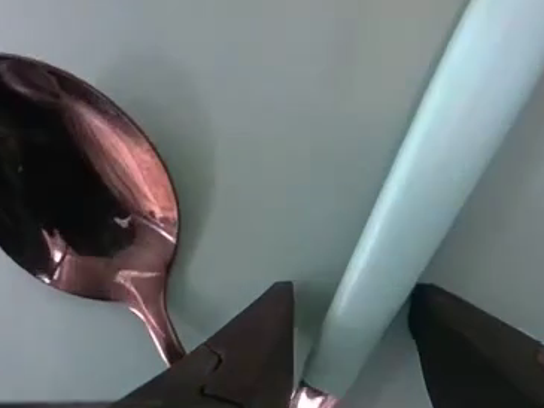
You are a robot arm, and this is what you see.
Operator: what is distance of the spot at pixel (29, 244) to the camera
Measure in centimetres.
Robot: about 10.6 cm
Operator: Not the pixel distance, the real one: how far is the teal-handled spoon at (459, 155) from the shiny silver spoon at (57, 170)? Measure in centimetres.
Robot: about 7.9 cm
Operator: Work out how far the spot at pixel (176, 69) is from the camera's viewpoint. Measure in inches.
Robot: about 4.3 in
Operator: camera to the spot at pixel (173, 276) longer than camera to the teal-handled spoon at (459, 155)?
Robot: yes
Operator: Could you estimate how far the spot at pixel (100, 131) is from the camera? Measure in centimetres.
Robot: about 9.9 cm
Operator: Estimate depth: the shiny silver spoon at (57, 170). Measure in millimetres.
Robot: about 102 mm
